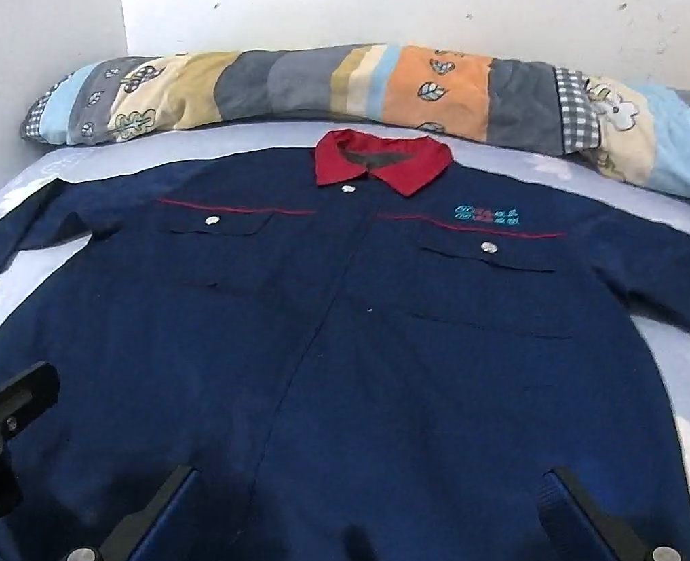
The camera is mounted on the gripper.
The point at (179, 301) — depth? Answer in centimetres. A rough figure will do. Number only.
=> 31
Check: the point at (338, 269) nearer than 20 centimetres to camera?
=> no
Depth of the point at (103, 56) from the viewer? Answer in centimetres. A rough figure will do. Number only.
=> 105
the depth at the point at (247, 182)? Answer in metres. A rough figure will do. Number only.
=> 0.48
